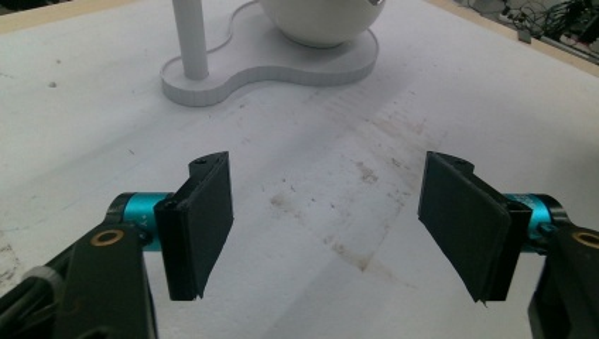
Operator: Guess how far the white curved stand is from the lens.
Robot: Its depth is about 303 mm.
